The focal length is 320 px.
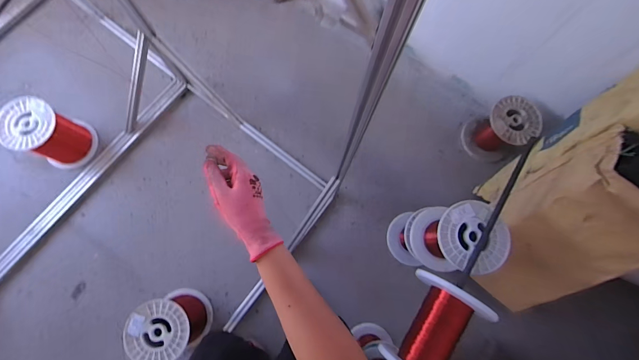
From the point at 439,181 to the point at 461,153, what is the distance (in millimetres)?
154

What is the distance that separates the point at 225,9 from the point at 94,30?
58.0 cm

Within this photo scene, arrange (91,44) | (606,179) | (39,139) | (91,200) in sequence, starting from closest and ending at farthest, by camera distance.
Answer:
(606,179) < (39,139) < (91,200) < (91,44)

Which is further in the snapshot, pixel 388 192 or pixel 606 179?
pixel 388 192

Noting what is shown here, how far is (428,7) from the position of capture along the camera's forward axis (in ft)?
4.352

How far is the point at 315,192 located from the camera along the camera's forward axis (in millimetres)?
1284

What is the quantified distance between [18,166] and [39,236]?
1.013 ft

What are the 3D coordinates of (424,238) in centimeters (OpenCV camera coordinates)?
(34.4, 19.3, 104.7)

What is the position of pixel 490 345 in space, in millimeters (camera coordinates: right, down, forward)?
(608, 588, 1136)

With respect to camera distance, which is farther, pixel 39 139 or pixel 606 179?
pixel 39 139

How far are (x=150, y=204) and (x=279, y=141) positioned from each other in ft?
1.912

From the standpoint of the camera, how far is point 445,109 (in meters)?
1.403

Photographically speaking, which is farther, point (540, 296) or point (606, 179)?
point (540, 296)

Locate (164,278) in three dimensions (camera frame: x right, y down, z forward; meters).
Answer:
(-0.600, 0.380, 1.235)

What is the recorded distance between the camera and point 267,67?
1397 mm

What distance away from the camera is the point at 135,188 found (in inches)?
51.11

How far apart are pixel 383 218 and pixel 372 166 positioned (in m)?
0.216

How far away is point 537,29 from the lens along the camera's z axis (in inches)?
41.62

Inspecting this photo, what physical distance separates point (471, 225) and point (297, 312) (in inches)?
25.47

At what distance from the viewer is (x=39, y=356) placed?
1.144 m

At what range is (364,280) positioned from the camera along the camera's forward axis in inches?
51.07

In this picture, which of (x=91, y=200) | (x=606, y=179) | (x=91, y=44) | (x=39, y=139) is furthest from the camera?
(x=91, y=44)

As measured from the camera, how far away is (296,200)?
4.351ft
